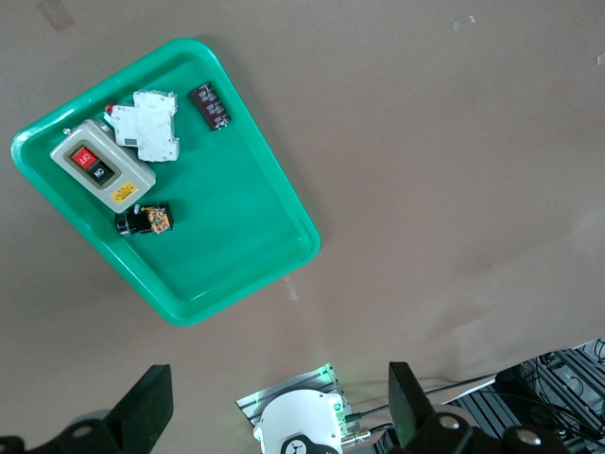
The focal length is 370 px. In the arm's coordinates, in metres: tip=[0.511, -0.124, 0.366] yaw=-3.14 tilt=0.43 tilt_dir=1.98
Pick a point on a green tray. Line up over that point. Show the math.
Green tray: at (244, 231)
Spot straight below the gripper: (247, 153)
Gap right in the image: about -0.013 m
Gap up in the image: about -0.113 m
Image right, in the arm's axes = (cos(yaw), sin(yaw)) = (cos(-3.14), sin(-3.14)) = (-1.000, -0.002)
Image up, in the arm's axes = (-sin(yaw), cos(yaw)) = (0.002, -1.000)
Move = gap right * image right + gap up * image up = -0.013 * (-1.000, -0.002) + (-0.113) * (0.002, -1.000) = (0.013, 0.113) m
Target = tip + move = (0.511, -0.124) + (0.013, 0.113) = (0.524, -0.011) m
Distance to move = sqrt(0.013^2 + 0.113^2) = 0.114 m
Lined up already (within 0.02 m)? 0.114 >= 0.02, so no
